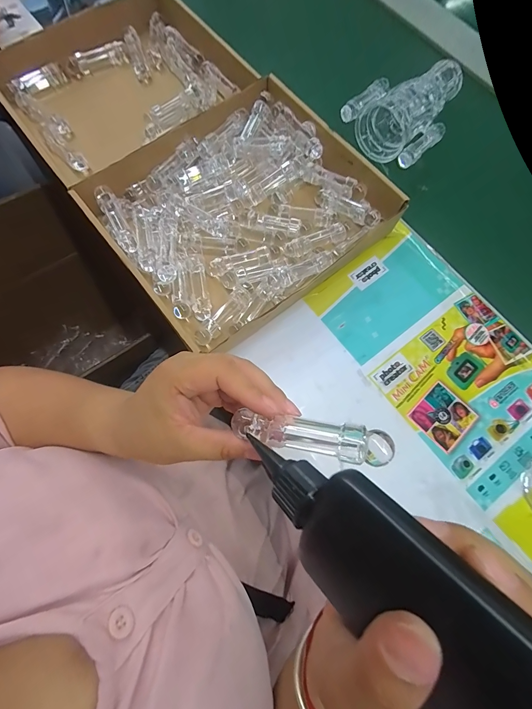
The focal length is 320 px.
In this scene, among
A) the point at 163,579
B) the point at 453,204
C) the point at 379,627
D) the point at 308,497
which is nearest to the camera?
the point at 379,627

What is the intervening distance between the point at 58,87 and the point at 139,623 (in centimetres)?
68.8

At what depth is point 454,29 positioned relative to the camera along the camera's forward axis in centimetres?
72.5

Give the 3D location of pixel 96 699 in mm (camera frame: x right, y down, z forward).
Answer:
(-84, 171, 160)

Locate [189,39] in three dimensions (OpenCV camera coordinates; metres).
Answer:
(-0.125, -0.519, 0.531)

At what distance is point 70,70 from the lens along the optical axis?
1.613ft

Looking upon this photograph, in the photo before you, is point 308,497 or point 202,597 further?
point 202,597

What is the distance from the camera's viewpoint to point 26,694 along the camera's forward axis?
15.0 cm

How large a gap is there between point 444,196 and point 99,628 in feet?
1.956

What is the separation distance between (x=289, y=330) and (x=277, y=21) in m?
0.763

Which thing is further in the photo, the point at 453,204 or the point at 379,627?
the point at 453,204

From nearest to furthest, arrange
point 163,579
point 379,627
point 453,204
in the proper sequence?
point 379,627 < point 163,579 < point 453,204

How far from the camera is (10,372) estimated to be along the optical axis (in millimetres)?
308

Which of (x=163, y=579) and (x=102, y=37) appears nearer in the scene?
(x=163, y=579)

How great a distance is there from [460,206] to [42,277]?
0.913 metres

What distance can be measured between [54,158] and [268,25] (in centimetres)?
60.2

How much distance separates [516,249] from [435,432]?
0.302 m

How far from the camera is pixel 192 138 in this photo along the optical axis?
430 millimetres

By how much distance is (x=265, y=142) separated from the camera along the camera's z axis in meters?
0.430

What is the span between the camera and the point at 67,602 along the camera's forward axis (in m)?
0.178

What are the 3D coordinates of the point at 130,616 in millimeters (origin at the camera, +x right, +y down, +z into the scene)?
(-80, 155, 191)

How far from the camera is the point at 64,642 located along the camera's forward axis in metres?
0.166

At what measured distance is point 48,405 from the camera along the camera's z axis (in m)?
0.276
